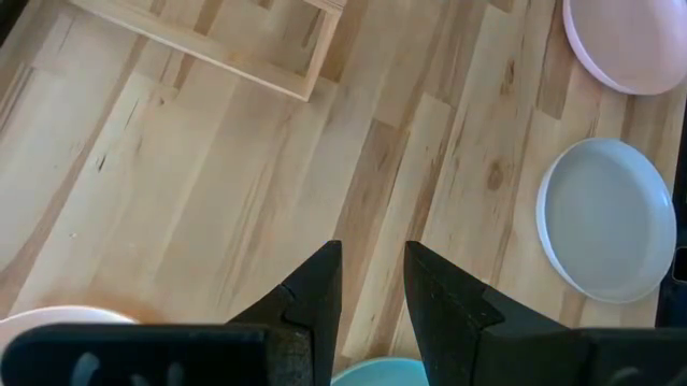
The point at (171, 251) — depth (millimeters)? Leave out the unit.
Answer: 302
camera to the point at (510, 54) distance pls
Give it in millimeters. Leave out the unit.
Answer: 413
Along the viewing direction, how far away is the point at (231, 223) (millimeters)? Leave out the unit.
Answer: 316
